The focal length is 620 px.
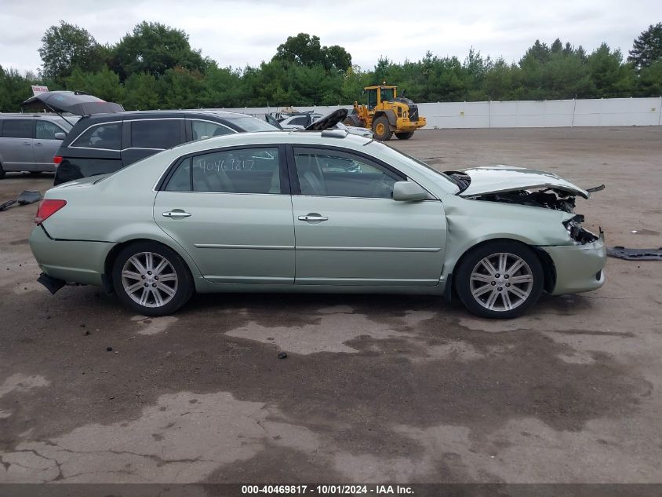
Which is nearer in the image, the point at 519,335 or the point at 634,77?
the point at 519,335

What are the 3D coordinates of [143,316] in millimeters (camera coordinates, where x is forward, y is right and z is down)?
(5525, -1669, 602)

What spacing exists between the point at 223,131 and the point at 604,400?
6.70 m

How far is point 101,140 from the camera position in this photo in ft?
29.4

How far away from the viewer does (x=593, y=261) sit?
5202 millimetres

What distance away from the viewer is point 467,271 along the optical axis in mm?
5159

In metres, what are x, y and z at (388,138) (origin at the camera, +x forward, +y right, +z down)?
(32.53, 3.03, -5.77)

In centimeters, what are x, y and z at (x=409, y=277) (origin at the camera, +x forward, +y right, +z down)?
(521, 66, 24)

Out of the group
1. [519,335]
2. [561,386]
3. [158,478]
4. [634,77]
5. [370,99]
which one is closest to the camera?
[158,478]

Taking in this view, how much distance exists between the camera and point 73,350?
191 inches

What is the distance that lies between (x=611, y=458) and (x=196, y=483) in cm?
217

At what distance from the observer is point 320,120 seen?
14.1 meters

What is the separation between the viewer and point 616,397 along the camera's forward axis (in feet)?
12.9

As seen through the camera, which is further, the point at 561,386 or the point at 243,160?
the point at 243,160

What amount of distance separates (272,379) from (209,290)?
147 cm

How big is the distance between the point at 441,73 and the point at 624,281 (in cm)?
5448

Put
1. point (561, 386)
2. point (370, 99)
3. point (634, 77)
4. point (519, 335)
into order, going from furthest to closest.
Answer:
point (634, 77), point (370, 99), point (519, 335), point (561, 386)

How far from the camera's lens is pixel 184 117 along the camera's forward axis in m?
9.10

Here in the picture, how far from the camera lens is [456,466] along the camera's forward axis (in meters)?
3.23

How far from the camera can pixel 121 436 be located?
3585 millimetres

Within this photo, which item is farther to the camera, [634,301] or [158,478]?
[634,301]

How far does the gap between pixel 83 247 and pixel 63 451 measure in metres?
2.32

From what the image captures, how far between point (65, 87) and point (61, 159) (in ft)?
196
